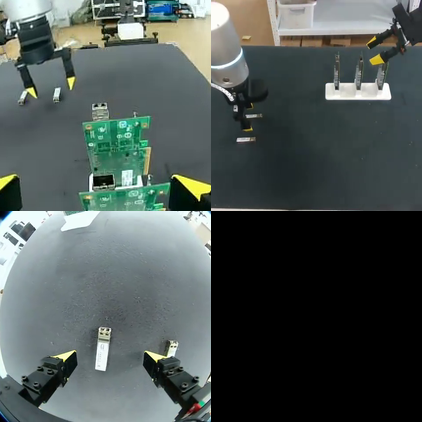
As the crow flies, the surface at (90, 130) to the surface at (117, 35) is 2.355 meters.
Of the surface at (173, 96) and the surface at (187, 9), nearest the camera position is the surface at (173, 96).
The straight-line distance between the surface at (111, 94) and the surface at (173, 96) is 0.146 meters.
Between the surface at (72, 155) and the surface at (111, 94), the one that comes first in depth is the surface at (72, 155).
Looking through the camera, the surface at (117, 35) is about 2.385 meters away.
